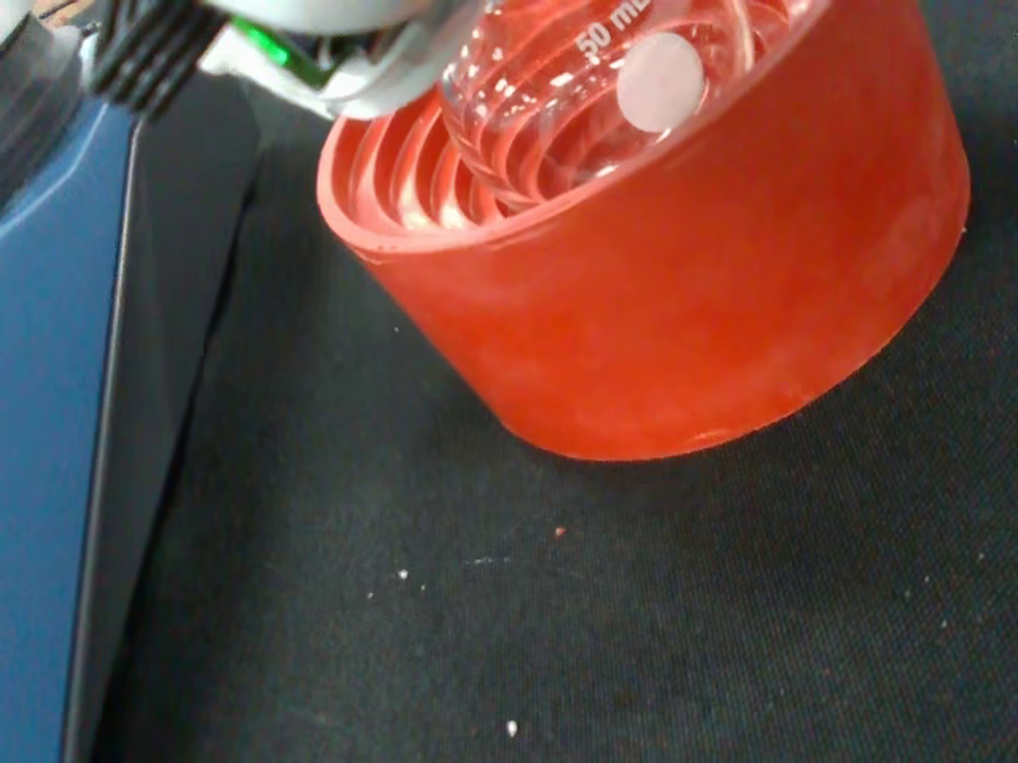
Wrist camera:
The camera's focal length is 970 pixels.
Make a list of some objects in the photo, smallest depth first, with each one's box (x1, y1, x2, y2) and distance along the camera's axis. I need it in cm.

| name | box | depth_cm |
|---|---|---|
| clear glass flask | [441, 0, 754, 210] | 14.1 |
| blue device | [0, 17, 259, 763] | 21.9 |

